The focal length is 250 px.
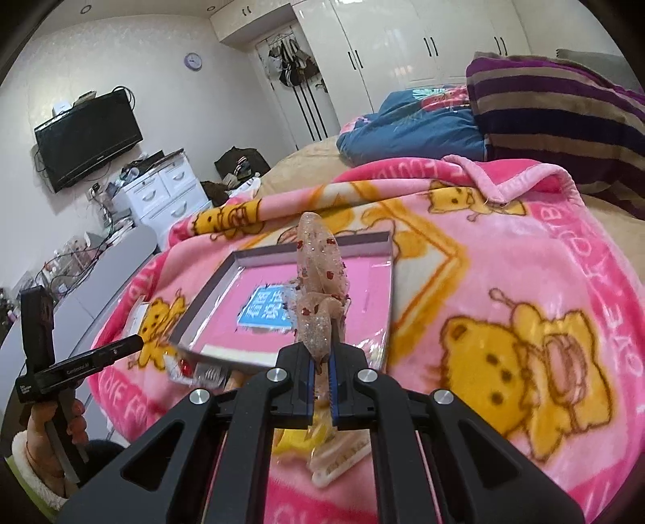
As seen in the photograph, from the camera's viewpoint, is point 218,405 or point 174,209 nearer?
point 218,405

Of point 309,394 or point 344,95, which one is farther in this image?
point 344,95

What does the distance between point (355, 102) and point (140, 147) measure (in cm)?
207.0

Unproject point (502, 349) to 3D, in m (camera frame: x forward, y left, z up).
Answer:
(0.192, -0.184, -0.085)

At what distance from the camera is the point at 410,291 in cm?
30.8

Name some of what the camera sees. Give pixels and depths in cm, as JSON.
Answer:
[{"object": "sheer beige butterfly hair ornament", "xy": [318, 281], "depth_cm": 12.3}]

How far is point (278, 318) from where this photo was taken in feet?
1.095

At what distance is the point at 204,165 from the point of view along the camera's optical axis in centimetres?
195.5

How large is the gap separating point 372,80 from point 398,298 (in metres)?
2.550

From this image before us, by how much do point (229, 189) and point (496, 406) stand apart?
2.002 m

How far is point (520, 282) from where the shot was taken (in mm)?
236

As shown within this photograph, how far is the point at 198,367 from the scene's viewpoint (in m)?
0.275

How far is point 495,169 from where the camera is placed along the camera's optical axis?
0.398 m

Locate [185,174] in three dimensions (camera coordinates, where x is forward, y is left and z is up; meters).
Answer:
(1.423, 0.929, 0.625)

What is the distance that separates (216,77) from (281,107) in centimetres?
112.4

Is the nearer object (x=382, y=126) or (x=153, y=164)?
(x=382, y=126)

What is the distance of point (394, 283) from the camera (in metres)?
0.329

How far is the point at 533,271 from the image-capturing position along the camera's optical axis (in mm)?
234
